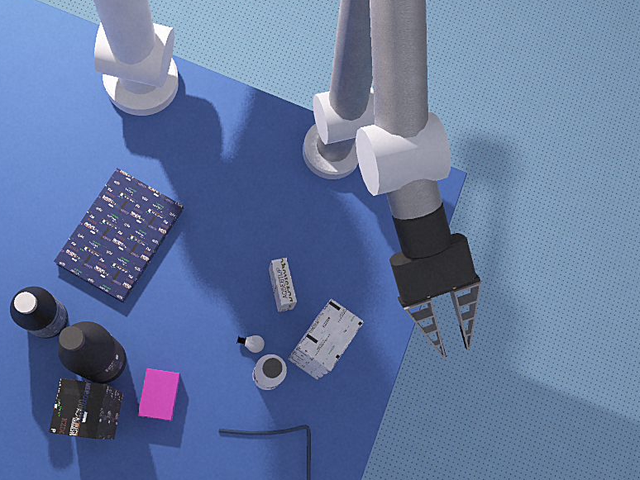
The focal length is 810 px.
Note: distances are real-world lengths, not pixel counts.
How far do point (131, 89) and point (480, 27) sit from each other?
1276 millimetres

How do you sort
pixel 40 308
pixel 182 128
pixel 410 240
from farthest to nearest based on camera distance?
pixel 182 128 > pixel 40 308 > pixel 410 240

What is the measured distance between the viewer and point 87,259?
1353 millimetres

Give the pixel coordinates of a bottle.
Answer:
(38,312)

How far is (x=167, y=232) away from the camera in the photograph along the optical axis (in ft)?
4.565

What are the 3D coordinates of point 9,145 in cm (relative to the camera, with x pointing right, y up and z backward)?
(-53.6, 16.3, -140.6)

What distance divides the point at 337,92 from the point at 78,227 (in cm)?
49.7

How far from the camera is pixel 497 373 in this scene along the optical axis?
2108mm

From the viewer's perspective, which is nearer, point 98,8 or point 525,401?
point 98,8

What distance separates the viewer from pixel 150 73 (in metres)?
1.312

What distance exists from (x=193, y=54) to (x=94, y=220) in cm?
97.4

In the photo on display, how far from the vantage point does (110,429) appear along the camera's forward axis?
124.3 cm

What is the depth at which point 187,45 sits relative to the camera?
87.52 inches

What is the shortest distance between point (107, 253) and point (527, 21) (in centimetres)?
153.8

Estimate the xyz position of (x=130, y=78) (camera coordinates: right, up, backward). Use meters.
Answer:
(-0.311, 0.265, -1.336)

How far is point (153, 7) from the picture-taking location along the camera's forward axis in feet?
7.342

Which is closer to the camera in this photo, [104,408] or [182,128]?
[104,408]

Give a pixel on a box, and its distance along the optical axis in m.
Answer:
(282,284), 1.328 m

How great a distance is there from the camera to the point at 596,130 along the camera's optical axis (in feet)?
7.584
